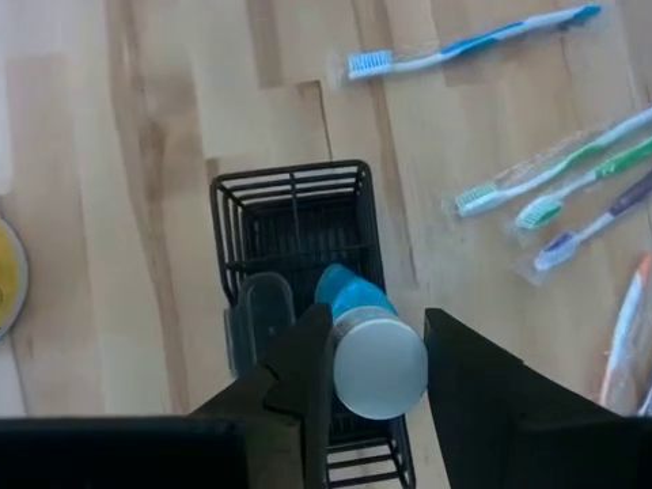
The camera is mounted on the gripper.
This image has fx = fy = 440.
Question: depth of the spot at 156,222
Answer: Approx. 11.9 inches

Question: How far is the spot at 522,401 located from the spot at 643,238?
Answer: Approx. 11.9 inches

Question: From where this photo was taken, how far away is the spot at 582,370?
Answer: Approx. 11.3 inches

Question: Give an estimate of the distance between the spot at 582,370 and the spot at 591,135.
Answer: Approx. 6.4 inches

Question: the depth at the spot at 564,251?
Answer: Approx. 11.3 inches

